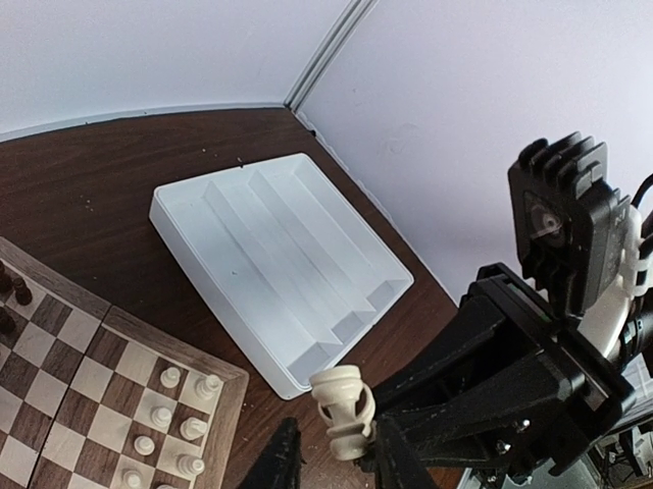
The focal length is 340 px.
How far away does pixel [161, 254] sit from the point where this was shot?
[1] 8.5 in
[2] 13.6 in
2
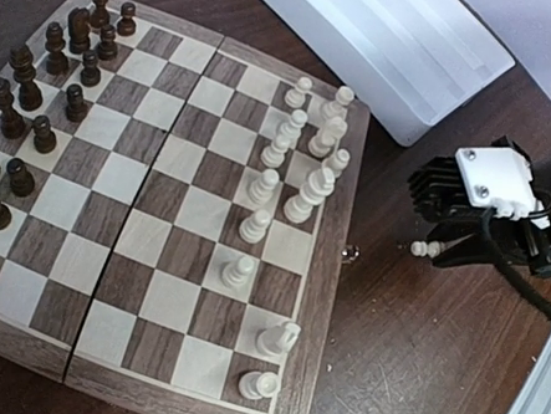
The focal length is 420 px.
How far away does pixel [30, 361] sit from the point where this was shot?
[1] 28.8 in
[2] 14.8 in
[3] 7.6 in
3
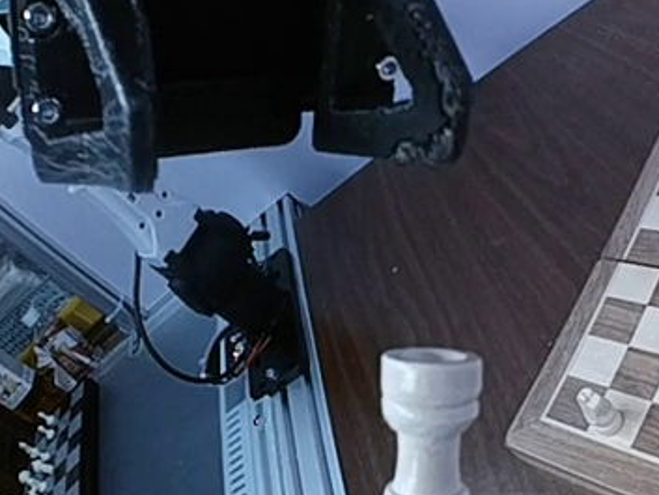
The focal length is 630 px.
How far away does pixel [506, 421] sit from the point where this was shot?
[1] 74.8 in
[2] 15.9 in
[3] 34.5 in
2
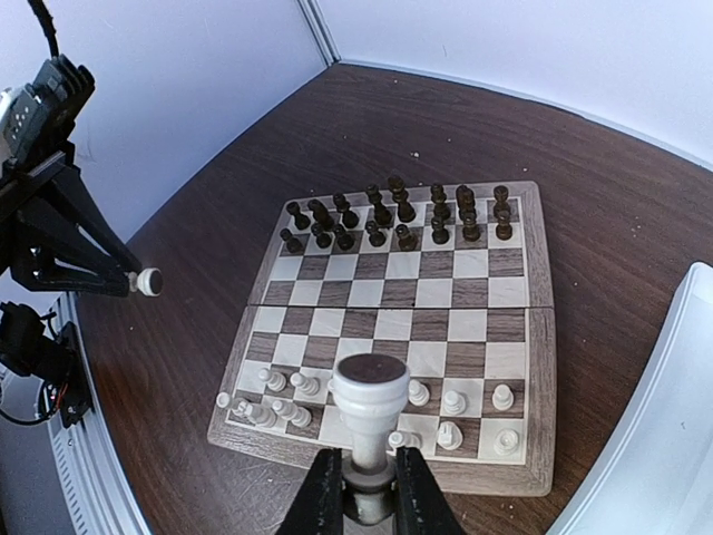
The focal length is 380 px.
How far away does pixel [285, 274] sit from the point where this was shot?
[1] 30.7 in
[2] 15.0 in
2
